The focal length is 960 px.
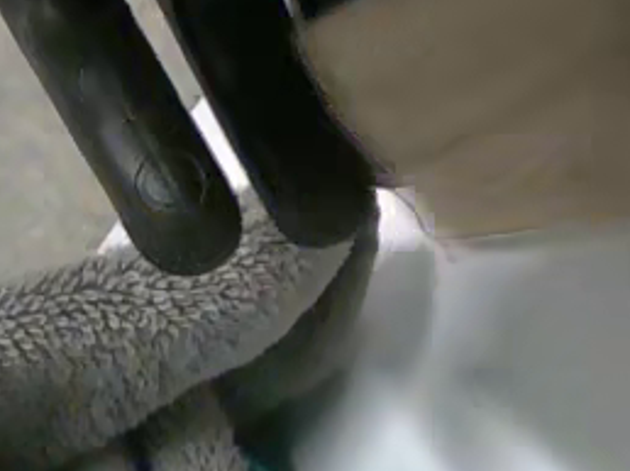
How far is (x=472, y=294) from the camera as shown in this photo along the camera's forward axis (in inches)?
7.96

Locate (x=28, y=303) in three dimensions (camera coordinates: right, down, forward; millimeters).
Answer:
(-47, 12, 166)

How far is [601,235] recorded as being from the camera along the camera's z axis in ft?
0.589

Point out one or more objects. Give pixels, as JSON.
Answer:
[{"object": "khaki cloth", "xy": [535, 79]}]

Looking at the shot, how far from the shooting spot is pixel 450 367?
7.65 inches

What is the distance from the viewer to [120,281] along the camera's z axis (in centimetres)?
17.3

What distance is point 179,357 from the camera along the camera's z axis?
177 millimetres

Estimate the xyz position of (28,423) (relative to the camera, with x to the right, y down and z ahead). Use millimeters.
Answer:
(-48, 32, 169)

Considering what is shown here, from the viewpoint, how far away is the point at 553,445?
0.160m

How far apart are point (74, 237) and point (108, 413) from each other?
16.92 inches

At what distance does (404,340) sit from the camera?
0.698ft

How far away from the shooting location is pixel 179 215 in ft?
0.410
